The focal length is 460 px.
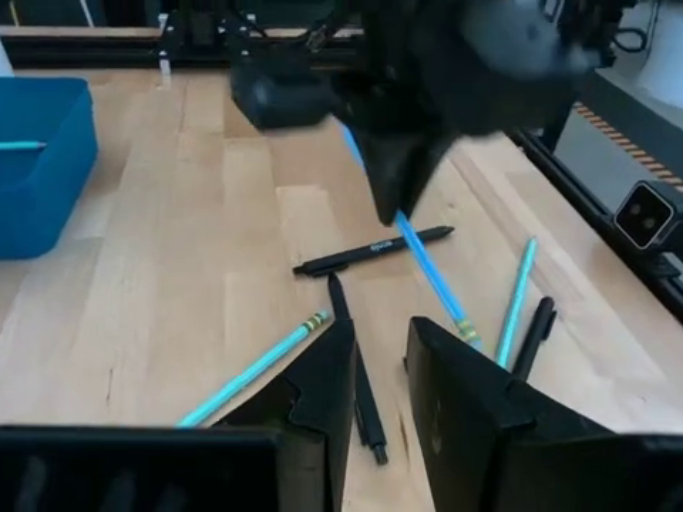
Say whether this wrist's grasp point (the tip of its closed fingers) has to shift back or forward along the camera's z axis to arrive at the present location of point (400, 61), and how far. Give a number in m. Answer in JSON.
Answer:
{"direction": "forward", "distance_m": 0.105}

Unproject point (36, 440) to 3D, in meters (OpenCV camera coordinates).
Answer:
(-0.023, 0.014, 0.034)

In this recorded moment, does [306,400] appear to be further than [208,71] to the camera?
No

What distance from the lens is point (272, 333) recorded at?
304 mm

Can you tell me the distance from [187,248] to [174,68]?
383 millimetres

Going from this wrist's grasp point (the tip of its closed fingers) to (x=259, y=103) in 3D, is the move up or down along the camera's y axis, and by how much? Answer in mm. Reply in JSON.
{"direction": "up", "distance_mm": 85}

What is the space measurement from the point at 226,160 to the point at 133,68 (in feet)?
0.915

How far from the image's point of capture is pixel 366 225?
400 mm

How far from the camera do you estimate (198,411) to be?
0.257m

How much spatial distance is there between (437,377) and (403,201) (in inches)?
8.23

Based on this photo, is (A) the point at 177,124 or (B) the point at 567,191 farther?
(A) the point at 177,124

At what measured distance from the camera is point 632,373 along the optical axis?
0.990 ft

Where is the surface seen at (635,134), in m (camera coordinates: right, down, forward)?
(1.588, -0.657, 2.489)

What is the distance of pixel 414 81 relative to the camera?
0.709 ft

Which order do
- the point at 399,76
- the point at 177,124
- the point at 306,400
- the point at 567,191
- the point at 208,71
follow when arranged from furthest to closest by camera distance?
the point at 208,71
the point at 177,124
the point at 567,191
the point at 399,76
the point at 306,400

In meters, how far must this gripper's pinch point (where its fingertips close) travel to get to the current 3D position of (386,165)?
0.163

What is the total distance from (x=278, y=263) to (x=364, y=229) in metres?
0.084

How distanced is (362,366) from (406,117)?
0.150m

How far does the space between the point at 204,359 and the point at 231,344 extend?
19mm

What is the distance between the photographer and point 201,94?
0.574m

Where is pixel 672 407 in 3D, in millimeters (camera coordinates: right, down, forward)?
(206, 94, 284)

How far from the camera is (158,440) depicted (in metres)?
0.034

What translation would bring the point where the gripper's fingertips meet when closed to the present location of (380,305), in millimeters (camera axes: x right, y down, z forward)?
(19, 15, 222)

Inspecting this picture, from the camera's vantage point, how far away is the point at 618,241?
1.315ft

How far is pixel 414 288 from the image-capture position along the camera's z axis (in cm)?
34.6

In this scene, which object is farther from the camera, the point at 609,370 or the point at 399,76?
the point at 609,370

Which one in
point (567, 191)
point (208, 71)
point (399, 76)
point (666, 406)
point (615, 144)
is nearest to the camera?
point (399, 76)
